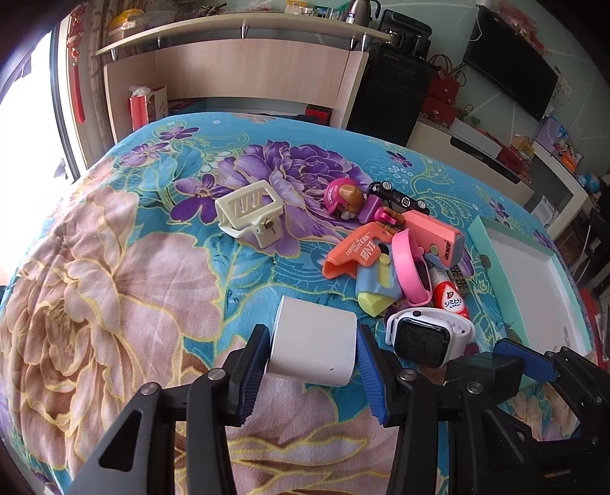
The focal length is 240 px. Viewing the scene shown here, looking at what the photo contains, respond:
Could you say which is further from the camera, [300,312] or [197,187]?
[197,187]

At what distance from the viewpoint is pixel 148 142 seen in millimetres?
258

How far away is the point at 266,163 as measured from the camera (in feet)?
0.855

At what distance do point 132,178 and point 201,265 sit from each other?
0.538 feet

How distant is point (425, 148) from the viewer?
114.4cm

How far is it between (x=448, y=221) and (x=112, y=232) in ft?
1.283

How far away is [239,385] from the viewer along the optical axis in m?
0.073

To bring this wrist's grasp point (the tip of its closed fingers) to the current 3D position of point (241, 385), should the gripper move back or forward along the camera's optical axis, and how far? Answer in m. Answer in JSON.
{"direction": "back", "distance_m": 0.057}

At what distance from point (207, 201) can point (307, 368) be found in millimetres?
180

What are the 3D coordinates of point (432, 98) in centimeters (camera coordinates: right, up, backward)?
(76.0, 105.0, -100.8)

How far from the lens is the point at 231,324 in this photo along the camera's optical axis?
14.2 cm

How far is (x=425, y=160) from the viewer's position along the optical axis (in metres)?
0.371

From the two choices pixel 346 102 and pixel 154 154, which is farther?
pixel 346 102

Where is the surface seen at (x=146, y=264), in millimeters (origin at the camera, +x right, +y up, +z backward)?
(-128, 4, -152)

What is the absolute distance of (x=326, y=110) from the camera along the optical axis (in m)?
1.193

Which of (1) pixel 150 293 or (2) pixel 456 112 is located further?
(2) pixel 456 112

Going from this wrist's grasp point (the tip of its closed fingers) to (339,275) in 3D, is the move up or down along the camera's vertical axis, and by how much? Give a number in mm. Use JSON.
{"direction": "up", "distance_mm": 30}

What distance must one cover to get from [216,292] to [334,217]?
137mm

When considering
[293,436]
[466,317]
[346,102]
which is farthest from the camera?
[346,102]

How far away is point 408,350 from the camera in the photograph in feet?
0.436

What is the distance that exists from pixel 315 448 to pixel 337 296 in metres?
0.109

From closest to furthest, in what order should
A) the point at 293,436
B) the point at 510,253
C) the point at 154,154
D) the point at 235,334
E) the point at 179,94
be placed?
1. the point at 293,436
2. the point at 235,334
3. the point at 154,154
4. the point at 510,253
5. the point at 179,94

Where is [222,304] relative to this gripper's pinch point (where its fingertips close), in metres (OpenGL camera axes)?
(-0.059, 0.010, -0.019)

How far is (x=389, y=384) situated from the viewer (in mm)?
74

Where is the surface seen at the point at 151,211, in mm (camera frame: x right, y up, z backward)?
(-146, 53, -176)

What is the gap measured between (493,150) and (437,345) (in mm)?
1760

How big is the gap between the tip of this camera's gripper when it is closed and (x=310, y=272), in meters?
0.059
